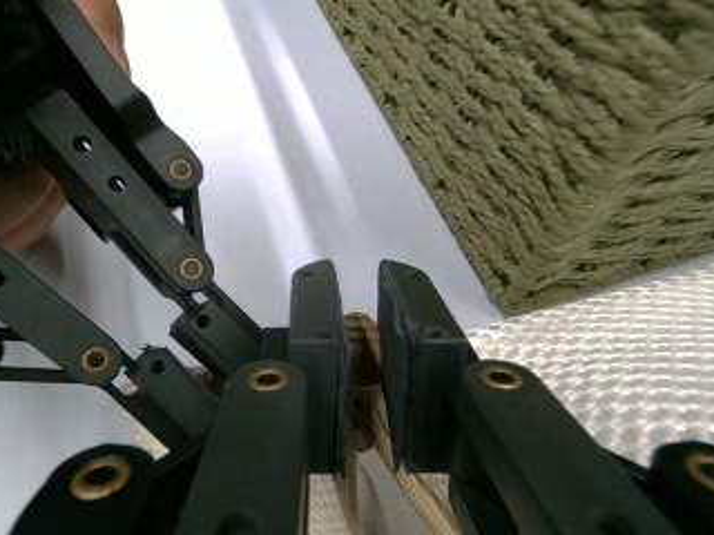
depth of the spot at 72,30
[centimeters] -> 9.0 cm
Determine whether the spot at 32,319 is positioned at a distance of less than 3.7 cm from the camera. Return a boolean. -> false
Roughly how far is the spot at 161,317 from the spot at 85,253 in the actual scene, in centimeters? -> 4.3 cm
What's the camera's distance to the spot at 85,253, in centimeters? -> 17.8 cm
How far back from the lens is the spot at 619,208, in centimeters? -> 14.1 cm
